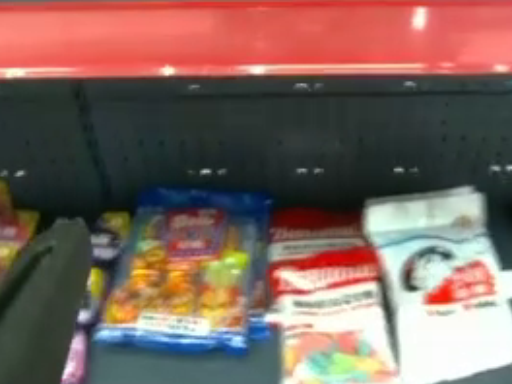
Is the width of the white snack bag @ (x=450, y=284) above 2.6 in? yep
